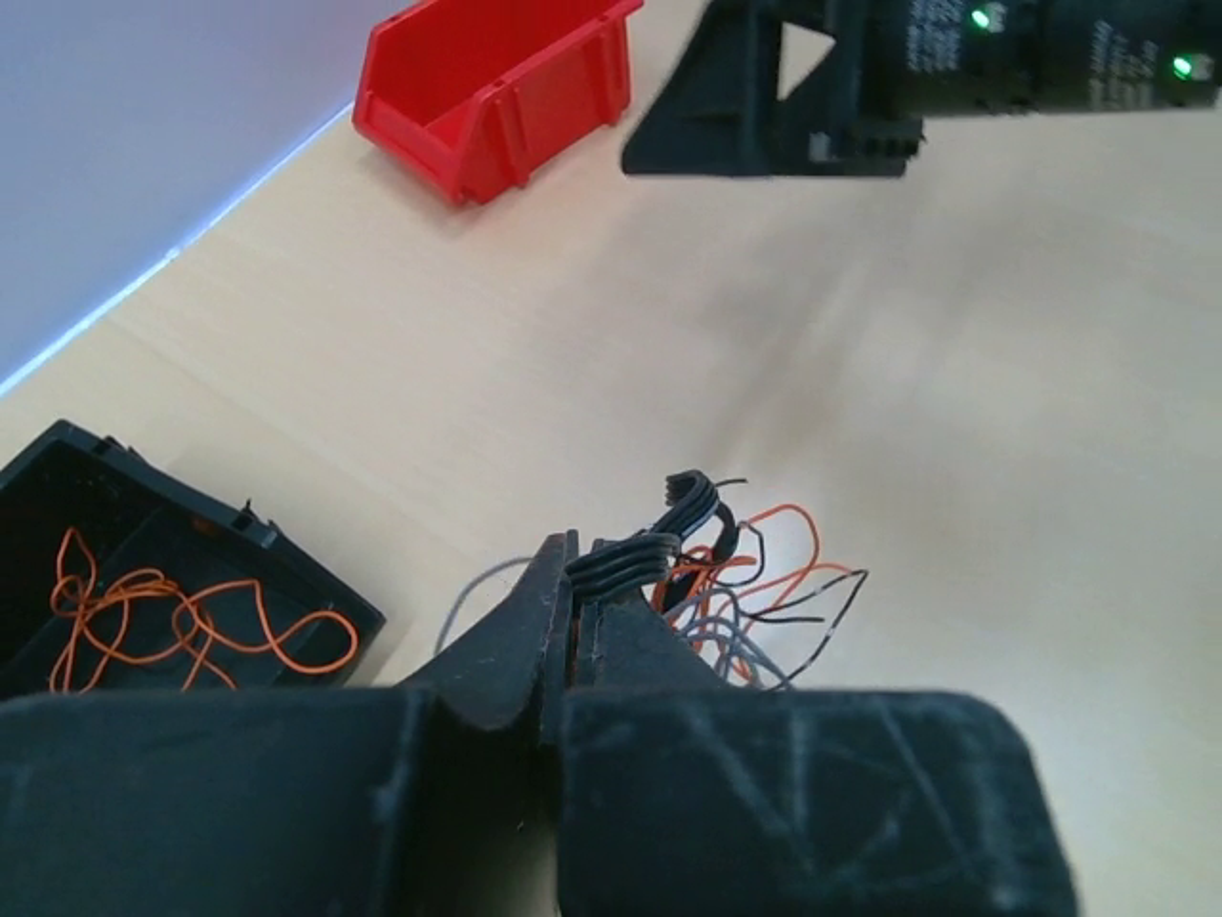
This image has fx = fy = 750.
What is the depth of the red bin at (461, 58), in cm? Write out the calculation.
Real span ≈ 19.0 cm
Opposite edges: (356, 102), (627, 102)
Apparent span = 627 − 356 = 271 px
Depth = focal length × real span / apparent span = 750 × 19.0 / 271 = 52.6 cm
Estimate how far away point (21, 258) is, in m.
0.45
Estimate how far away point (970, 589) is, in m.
0.36
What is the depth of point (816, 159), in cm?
28.4
